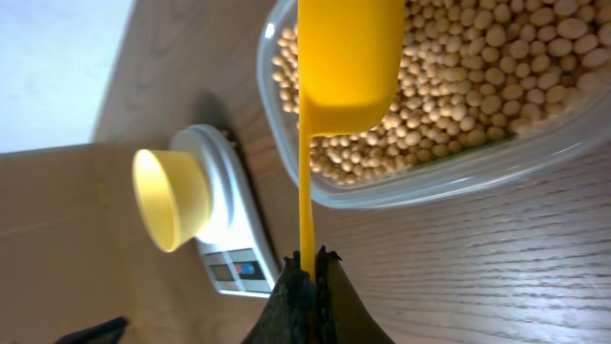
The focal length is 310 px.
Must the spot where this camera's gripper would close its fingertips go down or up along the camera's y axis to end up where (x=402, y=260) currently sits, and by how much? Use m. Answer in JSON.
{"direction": "down", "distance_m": 0.031}

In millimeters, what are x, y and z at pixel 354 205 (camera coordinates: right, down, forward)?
(26, 18, 157)

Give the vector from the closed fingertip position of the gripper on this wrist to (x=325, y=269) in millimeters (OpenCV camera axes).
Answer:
(6, -9, -14)

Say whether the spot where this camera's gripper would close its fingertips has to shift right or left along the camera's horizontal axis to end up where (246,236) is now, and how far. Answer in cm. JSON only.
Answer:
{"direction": "left", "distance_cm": 6.0}

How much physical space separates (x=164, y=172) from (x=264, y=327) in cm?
27.9

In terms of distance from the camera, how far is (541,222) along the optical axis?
6.26 inches

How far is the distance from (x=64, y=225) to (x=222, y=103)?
0.863 meters

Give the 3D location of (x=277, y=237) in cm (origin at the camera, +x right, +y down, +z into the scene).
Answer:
(-2.7, 7.2, 33.4)

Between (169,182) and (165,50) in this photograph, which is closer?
(169,182)

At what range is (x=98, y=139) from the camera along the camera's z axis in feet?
2.912

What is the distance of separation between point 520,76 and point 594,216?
8.2 cm

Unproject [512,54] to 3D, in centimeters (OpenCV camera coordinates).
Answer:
(8.1, -4.4, 11.8)

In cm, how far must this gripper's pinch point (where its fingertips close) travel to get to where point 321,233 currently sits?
19.1

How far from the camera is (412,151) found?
151mm

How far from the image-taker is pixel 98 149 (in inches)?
36.00

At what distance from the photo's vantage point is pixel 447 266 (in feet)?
0.660

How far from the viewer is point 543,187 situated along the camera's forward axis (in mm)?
156

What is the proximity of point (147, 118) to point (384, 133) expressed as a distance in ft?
1.681

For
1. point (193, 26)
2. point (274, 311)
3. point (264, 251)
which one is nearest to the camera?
point (274, 311)

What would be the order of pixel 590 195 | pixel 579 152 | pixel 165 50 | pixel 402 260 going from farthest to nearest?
pixel 165 50
pixel 402 260
pixel 590 195
pixel 579 152

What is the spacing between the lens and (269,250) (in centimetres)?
33.8

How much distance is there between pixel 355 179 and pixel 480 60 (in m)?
0.078

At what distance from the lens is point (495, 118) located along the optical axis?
0.405 feet

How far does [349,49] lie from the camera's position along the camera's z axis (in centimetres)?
10.4

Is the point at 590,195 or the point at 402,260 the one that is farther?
the point at 402,260

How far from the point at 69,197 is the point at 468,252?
3.639 feet
